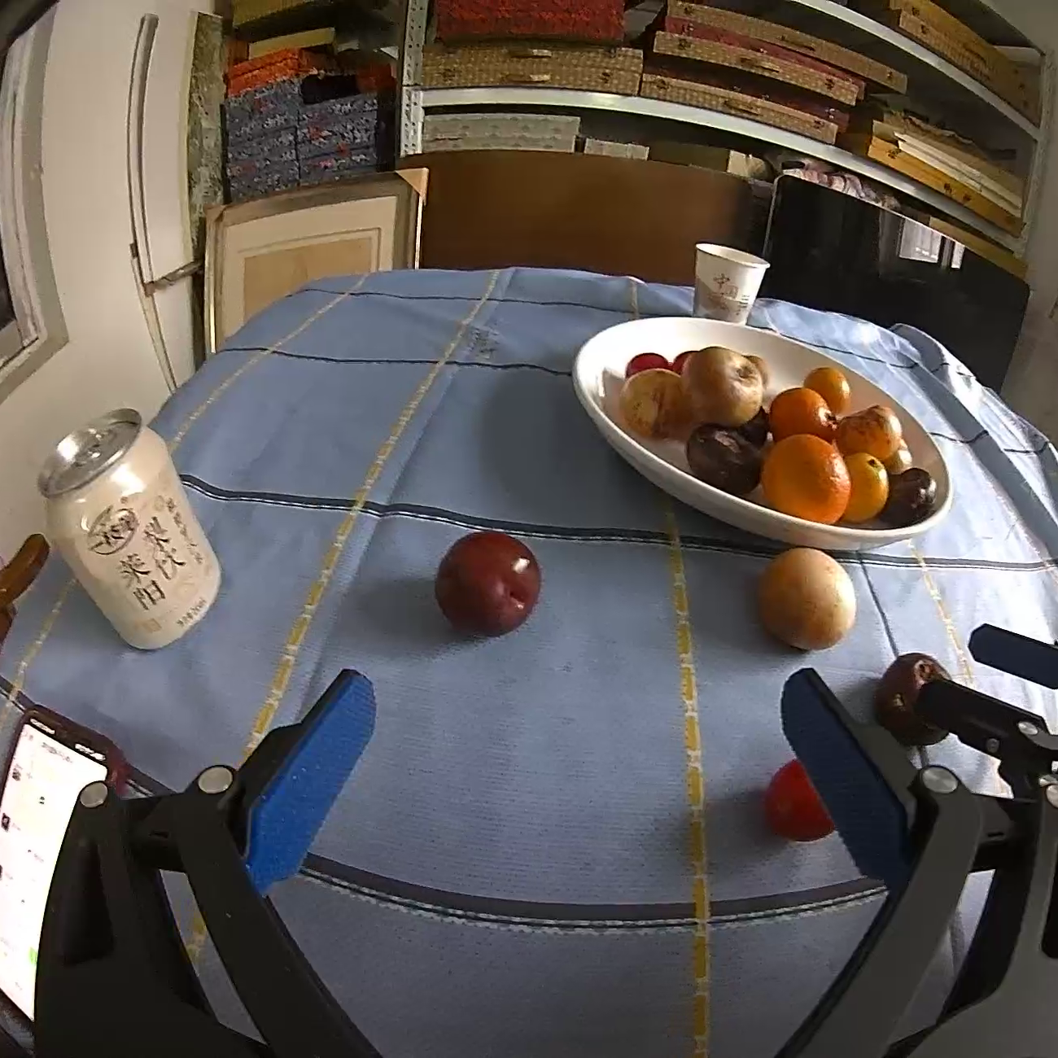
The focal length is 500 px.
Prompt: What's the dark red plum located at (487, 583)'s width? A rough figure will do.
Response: About 4 cm.

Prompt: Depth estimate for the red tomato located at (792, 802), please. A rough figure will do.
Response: About 13 cm.

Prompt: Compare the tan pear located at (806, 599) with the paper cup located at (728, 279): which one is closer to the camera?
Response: The tan pear.

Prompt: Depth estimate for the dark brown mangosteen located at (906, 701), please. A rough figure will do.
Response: About 16 cm.

